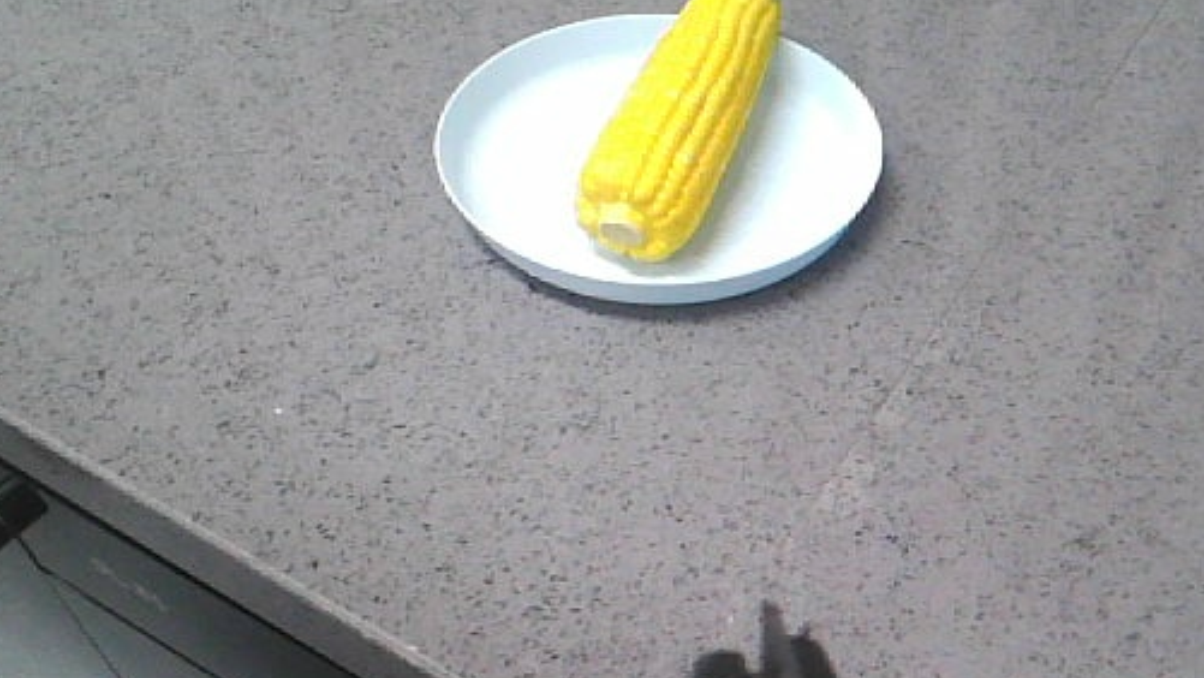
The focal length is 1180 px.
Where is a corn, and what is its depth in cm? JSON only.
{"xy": [652, 171], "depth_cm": 43.6}
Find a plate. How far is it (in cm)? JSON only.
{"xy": [520, 123], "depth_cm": 51.7}
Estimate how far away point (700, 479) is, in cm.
39.9
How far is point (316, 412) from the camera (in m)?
0.411
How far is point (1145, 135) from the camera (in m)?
0.539
